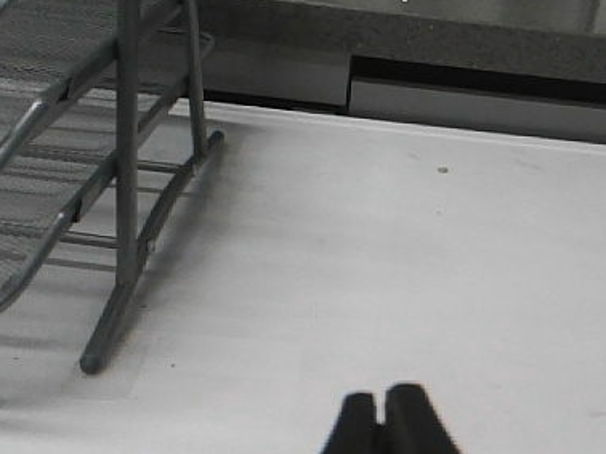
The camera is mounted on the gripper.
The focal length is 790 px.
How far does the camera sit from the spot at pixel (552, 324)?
Approximately 435 mm
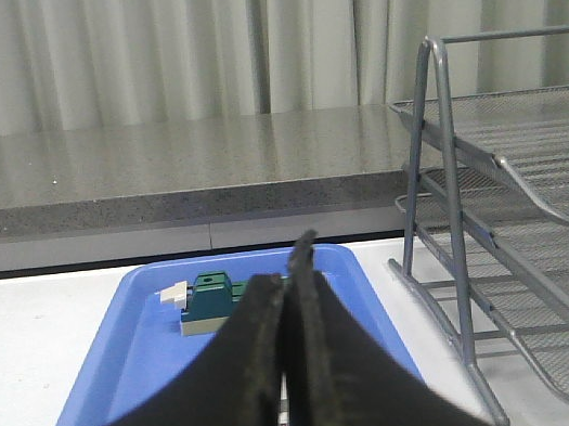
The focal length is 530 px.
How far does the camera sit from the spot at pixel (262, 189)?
Approximately 685 mm
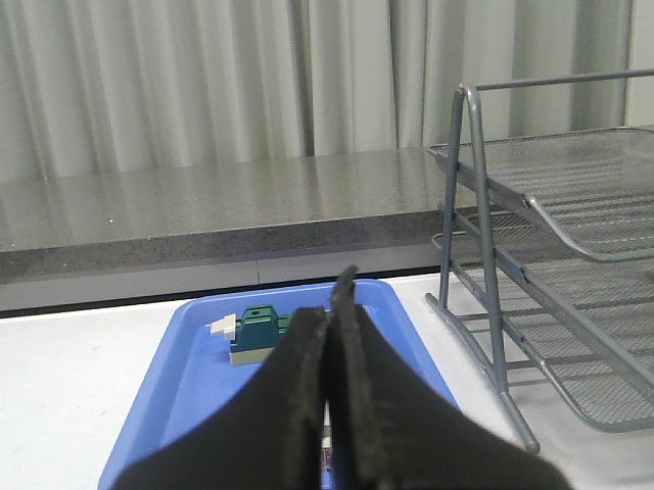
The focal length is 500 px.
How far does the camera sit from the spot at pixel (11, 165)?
Approximately 1223 mm
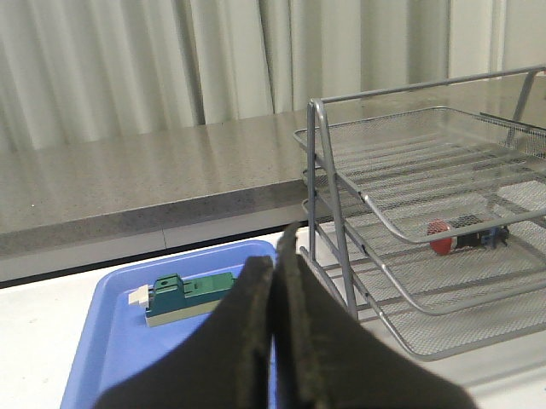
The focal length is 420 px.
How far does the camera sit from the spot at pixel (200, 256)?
Approximately 651 mm
